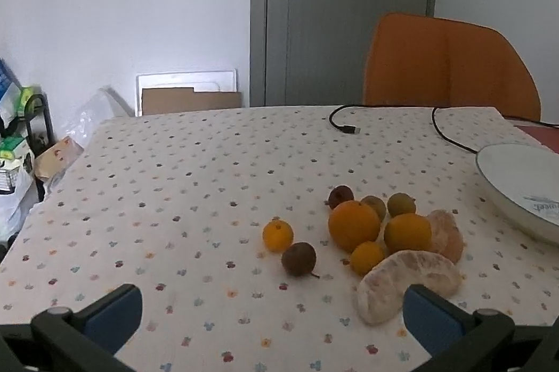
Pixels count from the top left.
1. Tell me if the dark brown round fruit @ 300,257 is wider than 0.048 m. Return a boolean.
false
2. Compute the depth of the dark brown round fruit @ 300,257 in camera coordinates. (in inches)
11.2 in
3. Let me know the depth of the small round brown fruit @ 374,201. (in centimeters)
34.3 cm
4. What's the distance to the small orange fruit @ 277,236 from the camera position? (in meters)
0.308 m
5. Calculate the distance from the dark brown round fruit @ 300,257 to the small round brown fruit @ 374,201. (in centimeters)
9.7 cm
